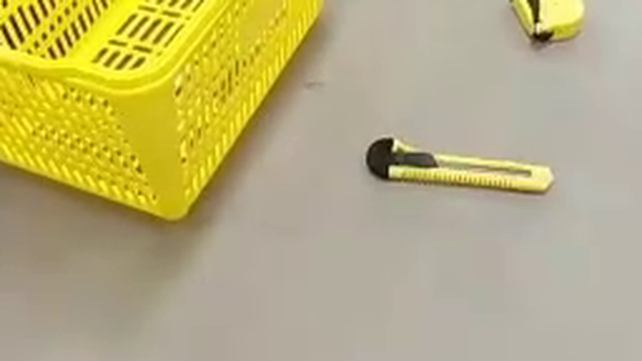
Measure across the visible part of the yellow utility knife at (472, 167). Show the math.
True size ≈ 14.7 cm
Edges: (367, 156), (554, 177)
Size in the image = √((554 − 367)² + (177 − 156)²) = 188 px
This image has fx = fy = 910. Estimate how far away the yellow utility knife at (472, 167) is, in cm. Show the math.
Distance = focal length × true size / size in the image = 910 × 14.7 / 188 = 71.2 cm
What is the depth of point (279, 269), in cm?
65.8
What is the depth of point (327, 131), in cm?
74.0
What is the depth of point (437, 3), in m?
0.83
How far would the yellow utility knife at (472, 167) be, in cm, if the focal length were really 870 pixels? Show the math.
Distance = focal length × true size / size in the image = 870 × 14.7 / 188 = 68.0 cm
